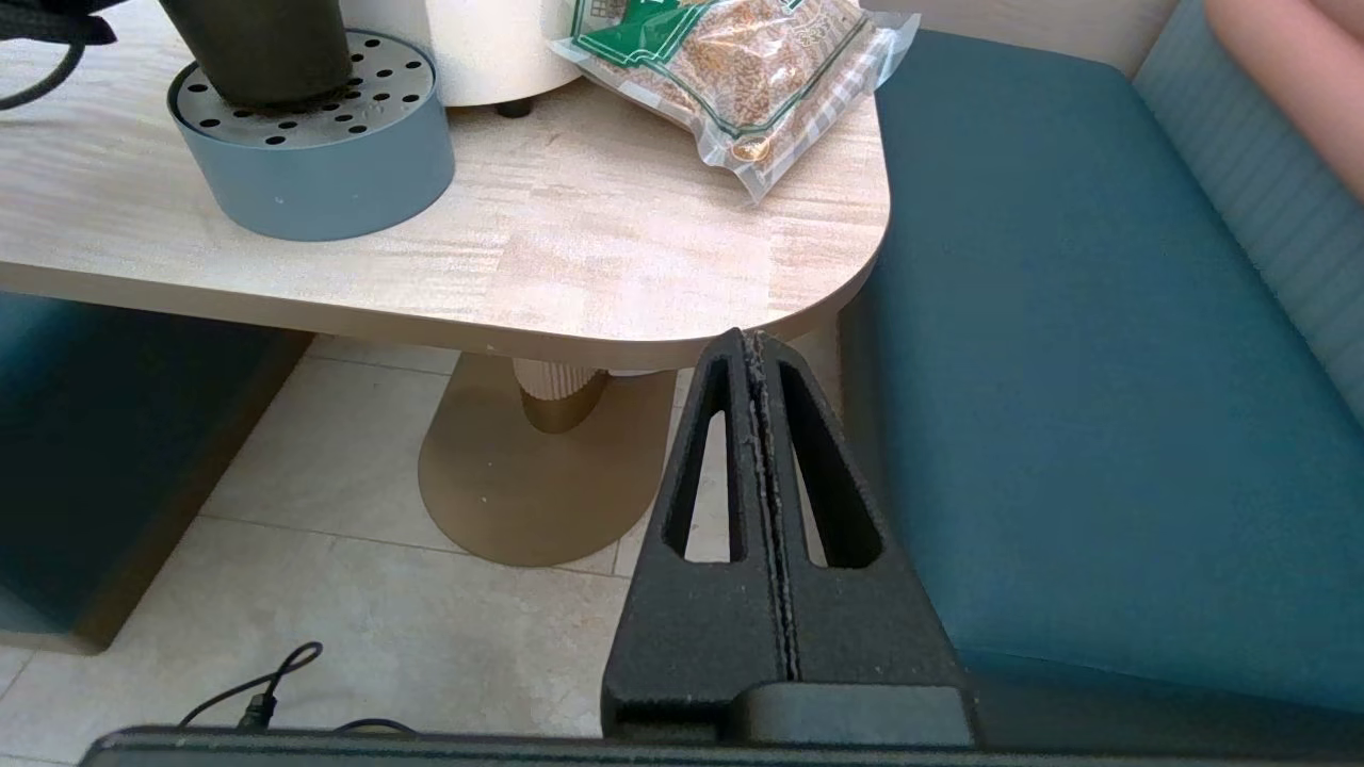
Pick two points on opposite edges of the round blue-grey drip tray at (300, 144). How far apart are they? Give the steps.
True size ≈ 11.0 cm
Edges: (200, 165), (445, 114)
Size in the image = √((445 - 200)² + (165 - 114)²) = 250 px
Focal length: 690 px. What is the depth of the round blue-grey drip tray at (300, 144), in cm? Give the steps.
Depth = focal length × true size / size in the image = 690 × 11.0 / 250 = 30.4 cm
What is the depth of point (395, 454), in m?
1.09
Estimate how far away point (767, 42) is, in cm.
37.7
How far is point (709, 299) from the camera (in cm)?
32.2
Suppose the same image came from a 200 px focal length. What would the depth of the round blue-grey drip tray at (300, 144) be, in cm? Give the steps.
Depth = focal length × true size / size in the image = 200 × 11.0 / 250 = 8.8 cm
